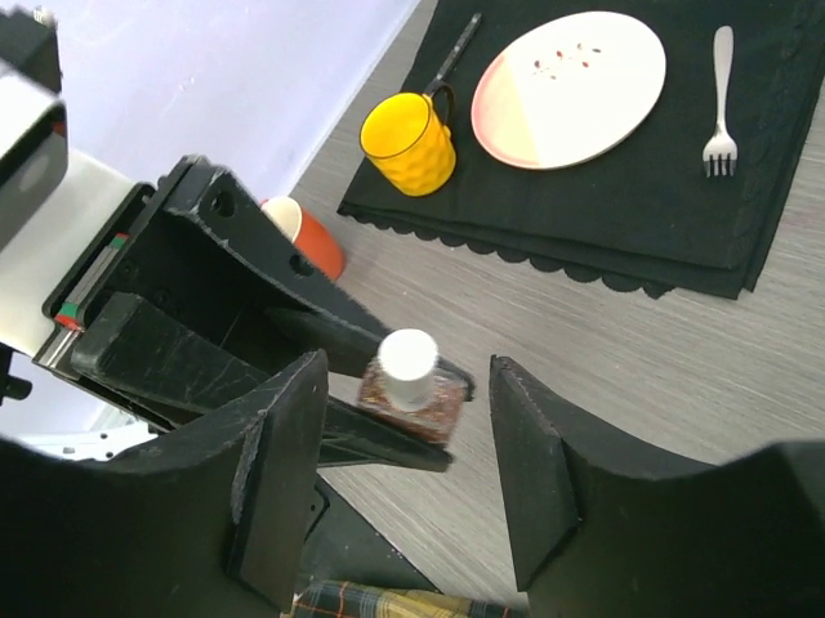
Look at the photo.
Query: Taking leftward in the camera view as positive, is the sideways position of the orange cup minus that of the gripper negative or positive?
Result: Positive
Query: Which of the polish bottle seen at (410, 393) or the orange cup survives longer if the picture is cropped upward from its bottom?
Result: The orange cup
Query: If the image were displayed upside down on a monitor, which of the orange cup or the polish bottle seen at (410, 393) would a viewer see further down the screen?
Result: The orange cup
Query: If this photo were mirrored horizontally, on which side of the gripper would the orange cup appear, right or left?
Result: Right
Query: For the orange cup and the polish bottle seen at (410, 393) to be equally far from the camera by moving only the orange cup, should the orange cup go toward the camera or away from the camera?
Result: Toward the camera
